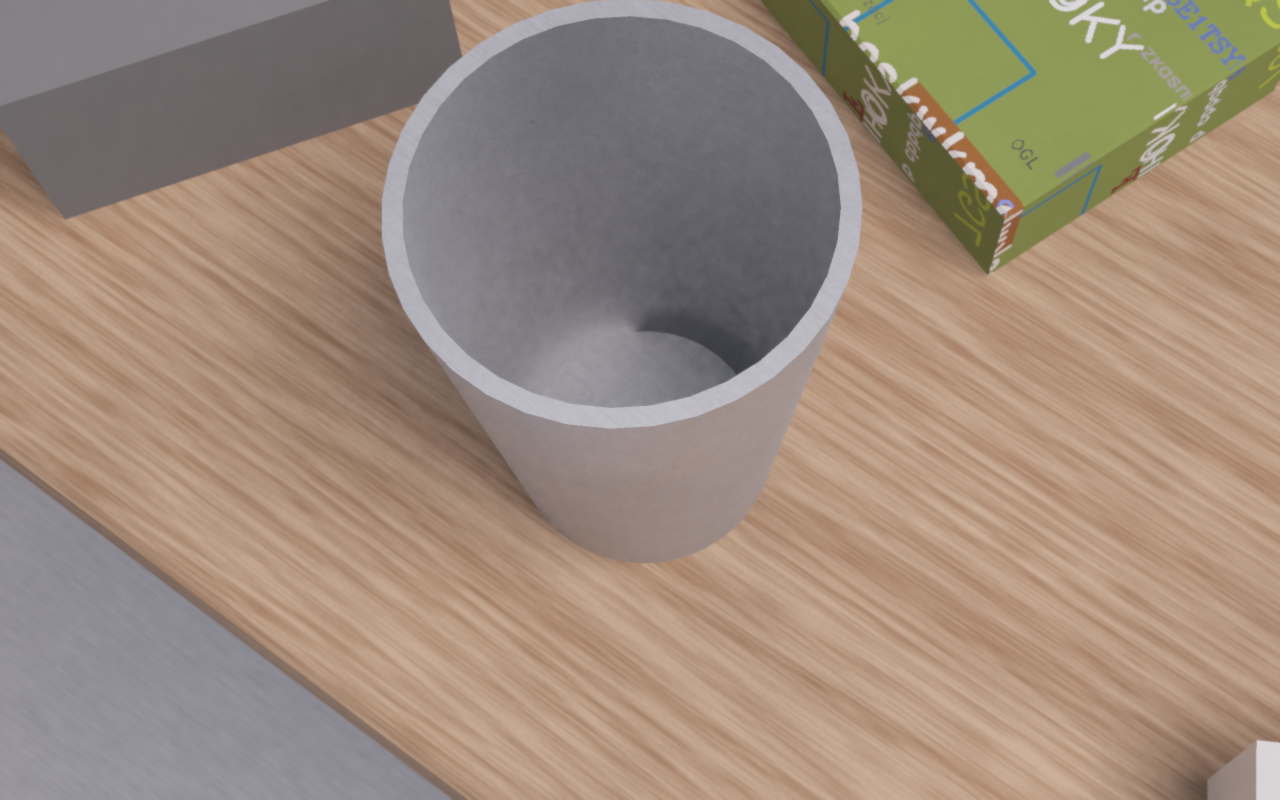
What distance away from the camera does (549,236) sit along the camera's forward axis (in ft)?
1.077

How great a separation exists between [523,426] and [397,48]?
126 mm

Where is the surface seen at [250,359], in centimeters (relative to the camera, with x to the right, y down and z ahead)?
(-7.5, -0.8, 37.1)

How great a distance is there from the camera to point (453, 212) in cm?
29.7

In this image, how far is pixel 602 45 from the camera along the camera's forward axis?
0.951 feet

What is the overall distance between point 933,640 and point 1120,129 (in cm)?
10.0

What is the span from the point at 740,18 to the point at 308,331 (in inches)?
4.31

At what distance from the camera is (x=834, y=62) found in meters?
0.379

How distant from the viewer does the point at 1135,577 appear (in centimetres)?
34.8

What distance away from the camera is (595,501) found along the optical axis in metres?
0.306

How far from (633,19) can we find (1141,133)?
0.117 m

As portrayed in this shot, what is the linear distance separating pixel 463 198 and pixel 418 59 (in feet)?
0.286

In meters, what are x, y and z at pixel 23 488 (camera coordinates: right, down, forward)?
(-0.381, 0.055, 1.191)

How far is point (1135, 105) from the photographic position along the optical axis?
1.167 feet

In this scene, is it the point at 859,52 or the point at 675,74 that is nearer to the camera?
the point at 675,74

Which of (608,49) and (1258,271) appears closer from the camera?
(608,49)

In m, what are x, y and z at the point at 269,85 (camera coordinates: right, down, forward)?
(-0.071, -0.060, 0.367)

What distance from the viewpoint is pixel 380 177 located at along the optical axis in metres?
0.385

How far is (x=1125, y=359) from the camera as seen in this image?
36.4 centimetres

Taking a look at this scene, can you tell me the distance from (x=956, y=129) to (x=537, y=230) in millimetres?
84

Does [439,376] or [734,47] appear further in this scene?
[439,376]
